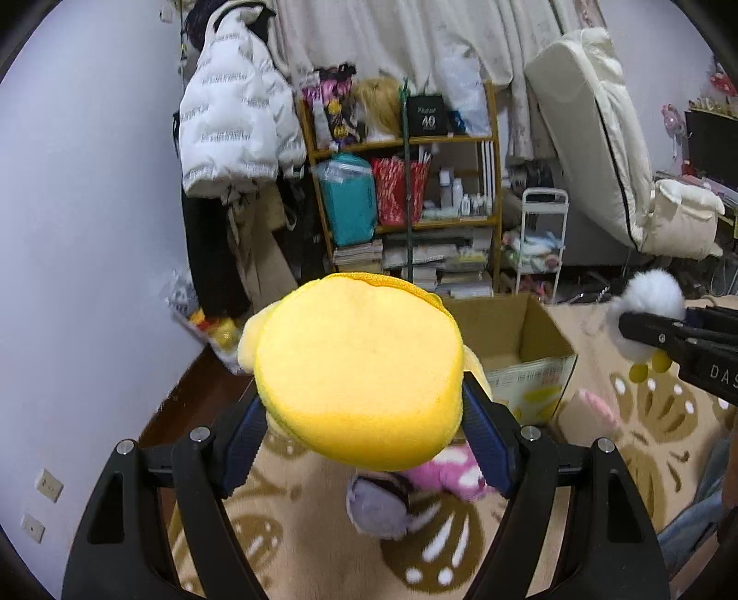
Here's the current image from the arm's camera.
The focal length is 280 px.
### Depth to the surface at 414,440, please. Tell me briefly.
Maybe 84 millimetres.

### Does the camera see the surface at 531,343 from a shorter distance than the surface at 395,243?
yes

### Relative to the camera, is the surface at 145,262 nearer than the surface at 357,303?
no

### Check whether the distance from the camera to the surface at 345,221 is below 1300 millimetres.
yes

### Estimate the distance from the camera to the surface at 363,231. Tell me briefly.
Around 1028 millimetres.

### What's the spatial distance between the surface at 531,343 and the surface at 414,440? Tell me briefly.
347 millimetres or so.

